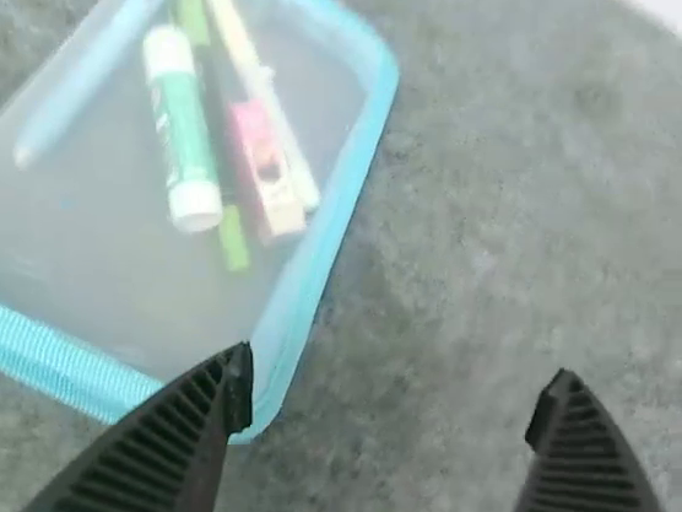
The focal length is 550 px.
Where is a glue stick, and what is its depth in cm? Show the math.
Position in the image: (176, 95)
Edges: (158, 132), (206, 124)
Size in pixels = √((206 − 158)² + (132 − 124)²) = 49 px
Actual size ≈ 2.1 cm
Depth = focal length × actual size ÷ size in pixels = 550 × 2.1 ÷ 49 = 23.6 cm
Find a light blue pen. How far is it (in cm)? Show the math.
Position in the image: (57, 113)
Edges: (81, 58), (105, 76)
Size in pixels = √((105 − 81)² + (76 − 58)²) = 30 px
Actual size ≈ 1.2 cm
Depth = focal length × actual size ÷ size in pixels = 550 × 1.2 ÷ 30 = 22.0 cm
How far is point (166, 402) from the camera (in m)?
0.105
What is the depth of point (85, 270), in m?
0.196
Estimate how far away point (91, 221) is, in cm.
20.3
